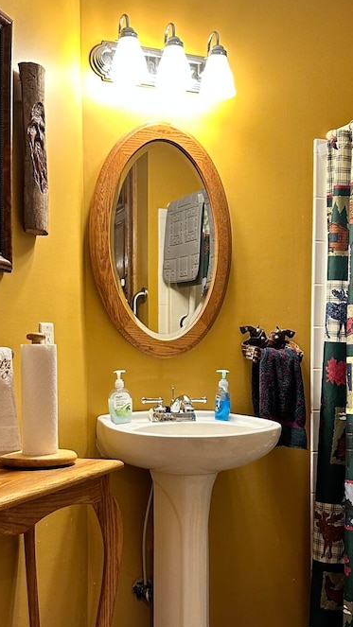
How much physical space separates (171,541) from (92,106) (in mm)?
1372

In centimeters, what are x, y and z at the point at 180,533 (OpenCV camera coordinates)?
(1, 66, 211)

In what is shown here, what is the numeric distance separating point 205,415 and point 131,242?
61 cm

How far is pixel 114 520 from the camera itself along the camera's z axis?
1.81 metres

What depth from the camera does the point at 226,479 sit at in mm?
2439

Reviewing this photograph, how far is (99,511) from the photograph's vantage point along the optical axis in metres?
1.78

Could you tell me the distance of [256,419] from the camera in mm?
2282

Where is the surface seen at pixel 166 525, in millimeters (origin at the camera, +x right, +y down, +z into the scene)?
(-30, 641, 2131)

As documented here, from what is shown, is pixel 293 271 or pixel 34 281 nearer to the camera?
pixel 34 281

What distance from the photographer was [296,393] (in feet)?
7.87

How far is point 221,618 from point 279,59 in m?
1.95

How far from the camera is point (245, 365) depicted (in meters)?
2.50

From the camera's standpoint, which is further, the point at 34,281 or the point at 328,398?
the point at 328,398

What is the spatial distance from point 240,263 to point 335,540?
3.34 ft

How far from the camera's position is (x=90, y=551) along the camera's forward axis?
2.24 meters

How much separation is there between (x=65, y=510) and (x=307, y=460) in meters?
0.93

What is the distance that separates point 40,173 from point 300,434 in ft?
3.84

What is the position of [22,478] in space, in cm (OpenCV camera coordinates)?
(-34, 37, 156)

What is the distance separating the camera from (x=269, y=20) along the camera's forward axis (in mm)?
2623

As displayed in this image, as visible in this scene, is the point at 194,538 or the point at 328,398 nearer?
the point at 194,538

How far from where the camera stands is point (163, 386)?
2.37 meters
